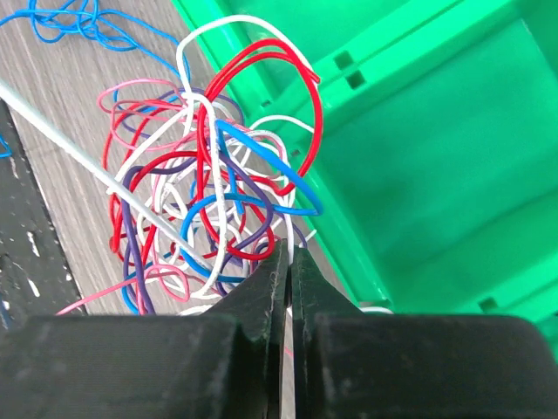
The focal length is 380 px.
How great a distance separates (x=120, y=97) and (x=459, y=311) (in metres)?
0.240

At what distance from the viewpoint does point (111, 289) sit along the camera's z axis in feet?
0.857

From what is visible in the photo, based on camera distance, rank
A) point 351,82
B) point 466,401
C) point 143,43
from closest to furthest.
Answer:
point 466,401, point 351,82, point 143,43

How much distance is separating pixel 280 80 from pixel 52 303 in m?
0.228

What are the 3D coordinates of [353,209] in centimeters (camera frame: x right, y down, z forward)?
(4.7, 0.0, 23.6)

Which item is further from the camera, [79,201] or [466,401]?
[79,201]

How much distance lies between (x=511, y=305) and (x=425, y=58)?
11.2 cm

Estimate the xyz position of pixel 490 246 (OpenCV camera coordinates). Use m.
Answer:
(0.114, 0.020, 0.196)

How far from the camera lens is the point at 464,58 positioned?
0.217 m

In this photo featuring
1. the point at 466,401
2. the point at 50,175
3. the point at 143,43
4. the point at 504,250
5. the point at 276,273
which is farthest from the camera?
the point at 50,175

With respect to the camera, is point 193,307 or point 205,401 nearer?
point 205,401

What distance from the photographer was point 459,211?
0.227 m

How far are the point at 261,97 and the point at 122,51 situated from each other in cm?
12.0

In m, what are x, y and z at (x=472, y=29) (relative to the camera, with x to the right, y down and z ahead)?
(0.084, -0.078, 0.158)

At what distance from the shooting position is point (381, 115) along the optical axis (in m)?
0.228

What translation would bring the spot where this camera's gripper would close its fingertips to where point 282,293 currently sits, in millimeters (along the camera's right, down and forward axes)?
(-3, 4, -54)

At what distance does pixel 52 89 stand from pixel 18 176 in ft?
0.220

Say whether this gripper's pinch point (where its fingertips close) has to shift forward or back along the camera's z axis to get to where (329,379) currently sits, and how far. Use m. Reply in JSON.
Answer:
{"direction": "back", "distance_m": 0.117}

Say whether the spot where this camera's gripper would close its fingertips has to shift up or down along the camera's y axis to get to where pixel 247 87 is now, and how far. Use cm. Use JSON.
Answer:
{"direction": "up", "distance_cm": 8.2}

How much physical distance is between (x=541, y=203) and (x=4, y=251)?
0.361 m

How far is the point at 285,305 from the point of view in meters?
0.094

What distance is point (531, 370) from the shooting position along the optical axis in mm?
30

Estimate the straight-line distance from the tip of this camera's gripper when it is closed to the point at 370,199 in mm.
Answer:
103

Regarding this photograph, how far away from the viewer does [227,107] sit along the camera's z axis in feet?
0.773

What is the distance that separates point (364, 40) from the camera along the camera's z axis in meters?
0.154

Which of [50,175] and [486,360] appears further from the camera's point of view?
[50,175]

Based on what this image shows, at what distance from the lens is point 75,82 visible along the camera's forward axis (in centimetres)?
26.1
